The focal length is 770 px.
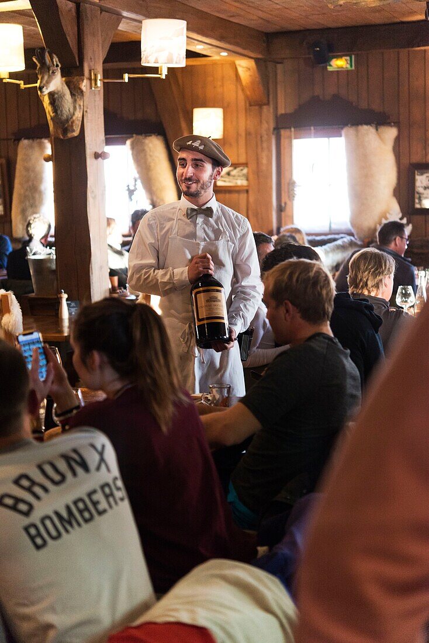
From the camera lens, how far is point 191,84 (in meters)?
9.31

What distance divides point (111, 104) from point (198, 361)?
714cm

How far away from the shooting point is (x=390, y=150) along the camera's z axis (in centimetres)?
891

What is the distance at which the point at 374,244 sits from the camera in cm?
779

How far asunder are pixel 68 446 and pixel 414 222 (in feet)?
26.4

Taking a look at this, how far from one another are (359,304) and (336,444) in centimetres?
104

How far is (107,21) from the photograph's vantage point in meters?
5.57

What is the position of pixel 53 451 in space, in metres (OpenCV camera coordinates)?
(-0.29, 0.24, 1.39)

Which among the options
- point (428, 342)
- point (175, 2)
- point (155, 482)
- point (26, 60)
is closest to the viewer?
point (428, 342)

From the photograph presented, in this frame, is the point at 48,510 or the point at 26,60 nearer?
the point at 48,510

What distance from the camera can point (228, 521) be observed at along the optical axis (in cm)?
192

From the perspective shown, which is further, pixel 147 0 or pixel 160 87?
pixel 160 87

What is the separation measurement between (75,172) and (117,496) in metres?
4.14

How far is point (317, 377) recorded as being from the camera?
212 centimetres

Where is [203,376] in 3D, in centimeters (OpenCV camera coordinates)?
(-5, 25, 350)

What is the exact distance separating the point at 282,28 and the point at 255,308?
5.40 meters

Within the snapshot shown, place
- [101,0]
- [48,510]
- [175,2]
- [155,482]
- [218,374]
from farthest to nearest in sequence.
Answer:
[175,2] > [101,0] > [218,374] > [155,482] > [48,510]

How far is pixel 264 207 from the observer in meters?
9.04

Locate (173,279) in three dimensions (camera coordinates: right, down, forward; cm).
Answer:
(-18, -18, 329)

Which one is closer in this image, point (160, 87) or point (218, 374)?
point (218, 374)

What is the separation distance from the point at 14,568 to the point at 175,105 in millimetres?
8514

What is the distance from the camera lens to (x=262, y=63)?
847cm

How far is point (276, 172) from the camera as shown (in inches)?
365
